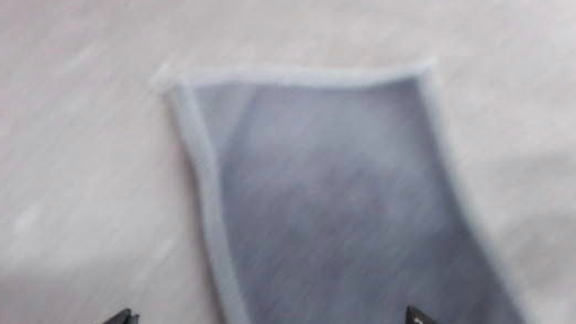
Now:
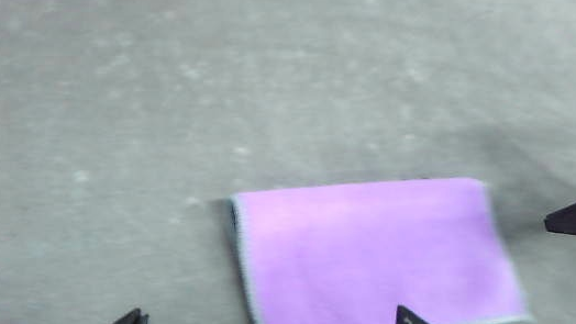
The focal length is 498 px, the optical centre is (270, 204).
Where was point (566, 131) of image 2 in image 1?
[573, 160]
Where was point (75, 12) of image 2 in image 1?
out of view
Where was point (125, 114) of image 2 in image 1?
[83, 138]
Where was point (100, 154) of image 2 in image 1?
[48, 193]
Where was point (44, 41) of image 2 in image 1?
out of view
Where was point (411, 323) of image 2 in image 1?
on the gripper
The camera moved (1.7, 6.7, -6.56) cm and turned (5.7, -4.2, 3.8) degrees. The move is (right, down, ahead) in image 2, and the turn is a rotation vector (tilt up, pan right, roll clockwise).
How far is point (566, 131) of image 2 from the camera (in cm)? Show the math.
Same point in image 1: (573, 160)
Lens distortion: small
Corrected for the turn = (573, 160) rotated by (-5.7, 4.2, -3.8) degrees = (621, 187)
Shift in y = 187 - 131 = 56 px
Pixels from centre = 187 - 204 = -17 px
Depth = (focal length * move down - pixels from centre * move ahead) / shift = (498 * 6.7 - (-17) * (-6.56)) / 56 = (3336.6 - 111.52) / 56 = 3225.08 / 56 = 57.6 cm
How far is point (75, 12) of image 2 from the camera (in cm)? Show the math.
Same point in image 1: out of view, so can't triangulate
Depth ≈ 43.1 cm
